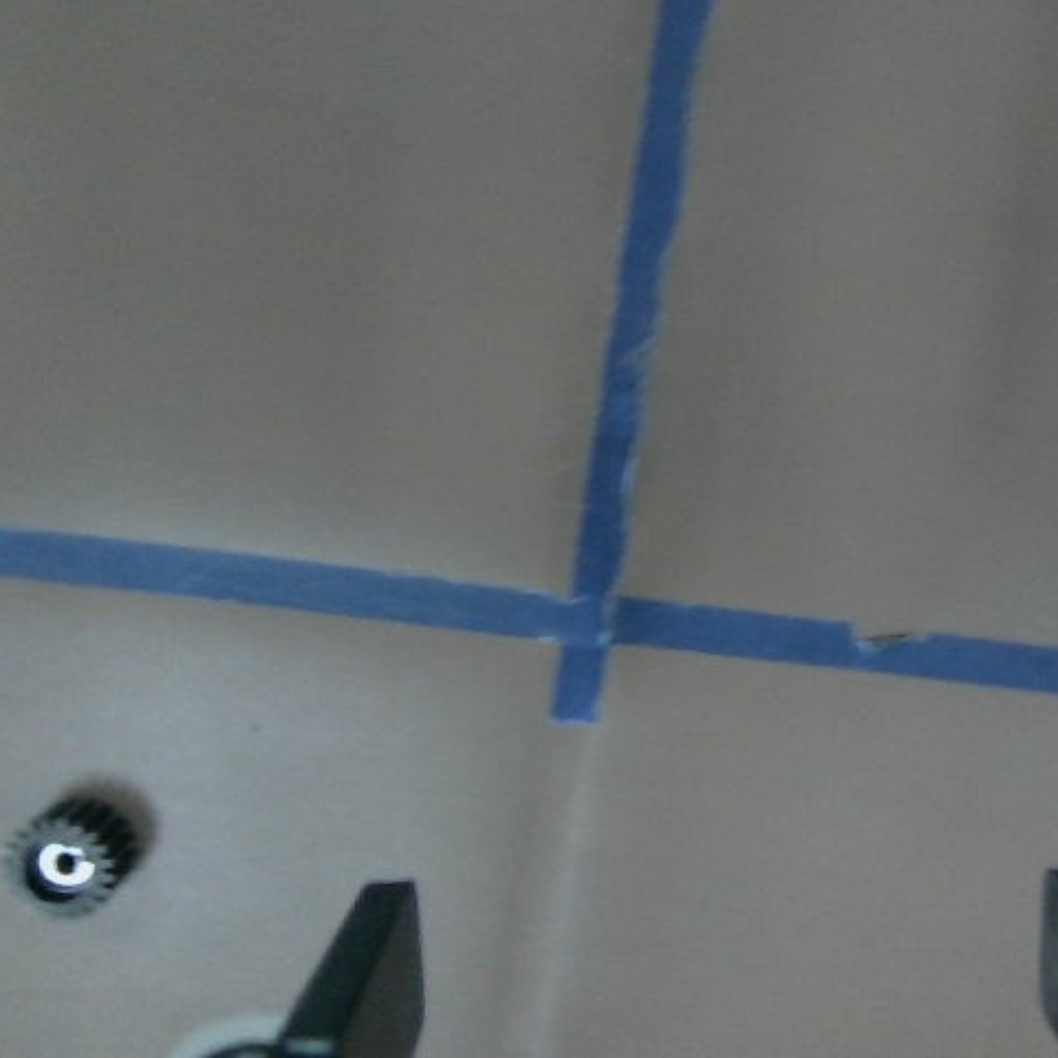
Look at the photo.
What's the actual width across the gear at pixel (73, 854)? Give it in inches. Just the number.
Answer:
1.0
